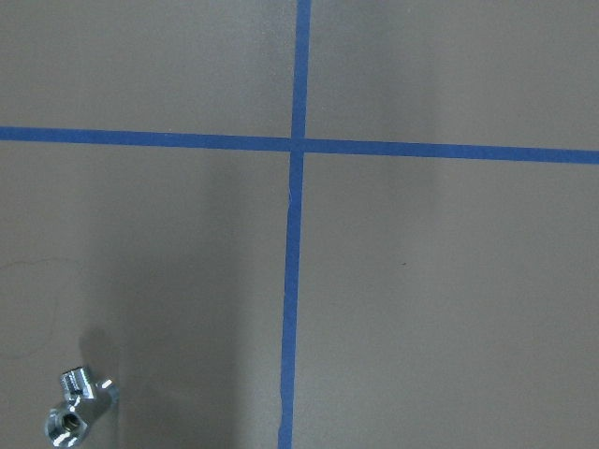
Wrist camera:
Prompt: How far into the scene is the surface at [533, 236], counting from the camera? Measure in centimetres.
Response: 31.9cm

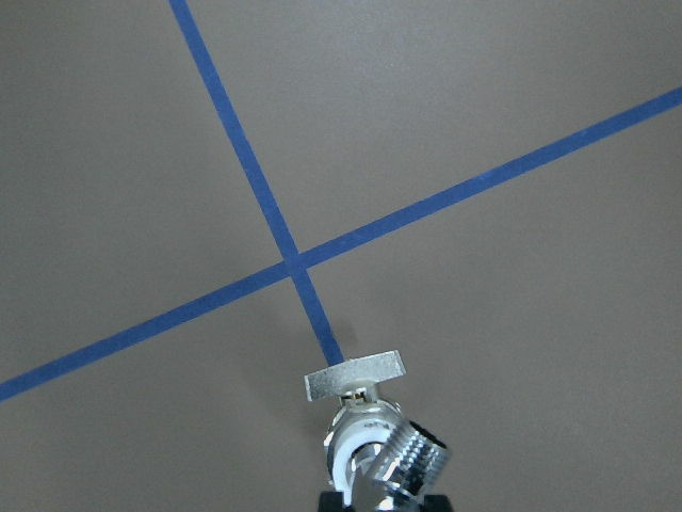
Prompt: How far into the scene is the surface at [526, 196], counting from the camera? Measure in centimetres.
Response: 29.3cm

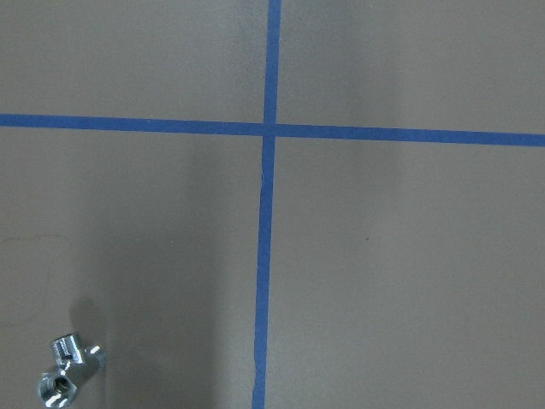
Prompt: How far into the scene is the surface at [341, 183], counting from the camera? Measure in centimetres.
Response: 31.6cm

